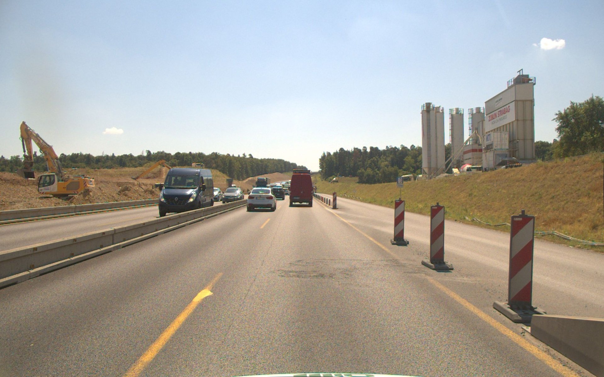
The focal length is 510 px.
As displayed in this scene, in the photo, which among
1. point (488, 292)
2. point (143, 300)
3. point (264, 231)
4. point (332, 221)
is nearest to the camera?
point (143, 300)

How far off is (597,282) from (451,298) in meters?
3.24

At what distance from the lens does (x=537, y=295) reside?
7522mm

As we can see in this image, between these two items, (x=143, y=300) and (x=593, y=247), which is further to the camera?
(x=593, y=247)

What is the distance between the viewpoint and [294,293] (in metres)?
7.42

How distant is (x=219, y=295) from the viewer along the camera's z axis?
7.22 meters

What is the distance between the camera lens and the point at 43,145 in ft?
167

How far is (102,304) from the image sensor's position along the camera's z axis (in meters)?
6.45

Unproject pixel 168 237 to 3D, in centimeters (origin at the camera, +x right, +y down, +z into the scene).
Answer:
(-419, 150, 1539)

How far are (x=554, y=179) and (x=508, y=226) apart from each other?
906cm

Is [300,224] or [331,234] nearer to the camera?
[331,234]

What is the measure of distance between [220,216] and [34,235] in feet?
36.5

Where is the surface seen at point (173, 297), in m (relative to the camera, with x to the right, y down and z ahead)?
(-1.85, 1.49, 7.06)

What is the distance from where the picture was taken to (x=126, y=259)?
10.7m

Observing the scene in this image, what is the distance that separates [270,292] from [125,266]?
3.80 meters

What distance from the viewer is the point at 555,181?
2845cm

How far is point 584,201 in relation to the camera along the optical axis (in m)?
23.1

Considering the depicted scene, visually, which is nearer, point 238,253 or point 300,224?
point 238,253

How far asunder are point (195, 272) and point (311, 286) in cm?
236

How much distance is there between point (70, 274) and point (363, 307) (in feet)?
17.4

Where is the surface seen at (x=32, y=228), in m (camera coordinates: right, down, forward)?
(-9.79, 1.48, 18.13)

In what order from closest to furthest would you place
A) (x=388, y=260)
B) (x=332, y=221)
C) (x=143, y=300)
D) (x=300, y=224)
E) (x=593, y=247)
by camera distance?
(x=143, y=300) < (x=388, y=260) < (x=593, y=247) < (x=300, y=224) < (x=332, y=221)

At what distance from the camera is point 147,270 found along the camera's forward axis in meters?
9.21
